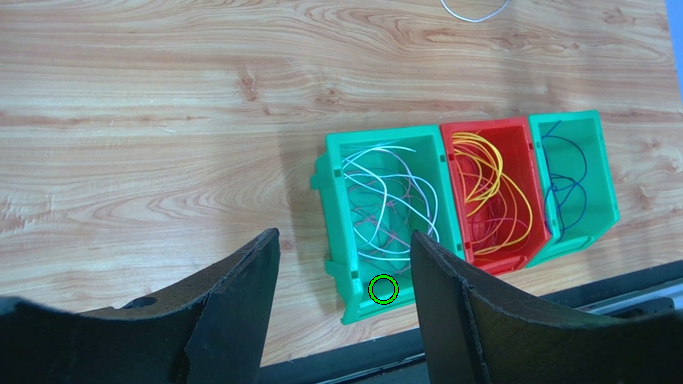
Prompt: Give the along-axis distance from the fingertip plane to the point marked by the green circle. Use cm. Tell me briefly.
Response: 8cm more.

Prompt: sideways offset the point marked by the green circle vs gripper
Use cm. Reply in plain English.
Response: Roughly 4cm right for the point marked by the green circle.

